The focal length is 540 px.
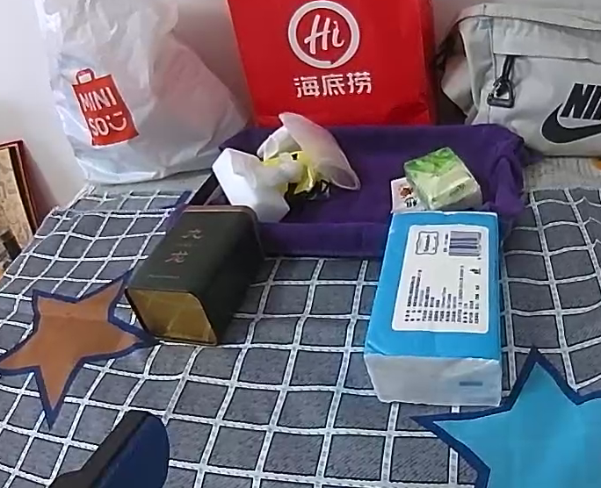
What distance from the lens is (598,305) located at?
38.2 centimetres

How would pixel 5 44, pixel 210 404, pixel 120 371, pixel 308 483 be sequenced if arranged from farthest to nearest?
1. pixel 5 44
2. pixel 120 371
3. pixel 210 404
4. pixel 308 483

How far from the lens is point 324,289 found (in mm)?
479

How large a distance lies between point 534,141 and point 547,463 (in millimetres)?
406

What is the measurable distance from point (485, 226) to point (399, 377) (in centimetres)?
14.8

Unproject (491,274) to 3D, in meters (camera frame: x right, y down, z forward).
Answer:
(0.136, 0.022, 0.371)

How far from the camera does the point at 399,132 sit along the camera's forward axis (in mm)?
630

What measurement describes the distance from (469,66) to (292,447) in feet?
1.532

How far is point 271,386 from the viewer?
40.6 centimetres

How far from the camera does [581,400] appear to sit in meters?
0.322

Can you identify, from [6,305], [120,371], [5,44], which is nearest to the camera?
[120,371]

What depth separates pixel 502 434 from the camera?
1.052 ft

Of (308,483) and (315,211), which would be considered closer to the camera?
(308,483)

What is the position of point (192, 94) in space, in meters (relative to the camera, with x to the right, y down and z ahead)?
(-0.138, -0.184, 0.648)

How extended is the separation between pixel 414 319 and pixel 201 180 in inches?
16.46

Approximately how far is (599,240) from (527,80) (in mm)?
214

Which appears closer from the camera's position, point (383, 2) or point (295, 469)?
point (295, 469)

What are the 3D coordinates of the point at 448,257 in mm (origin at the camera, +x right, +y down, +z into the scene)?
(110, 10, 392)

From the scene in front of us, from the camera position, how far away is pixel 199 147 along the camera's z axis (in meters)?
0.680

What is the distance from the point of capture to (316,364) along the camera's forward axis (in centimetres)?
41.4

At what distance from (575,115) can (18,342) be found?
65.1 centimetres

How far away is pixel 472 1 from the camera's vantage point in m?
0.636

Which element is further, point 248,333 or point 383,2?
point 383,2
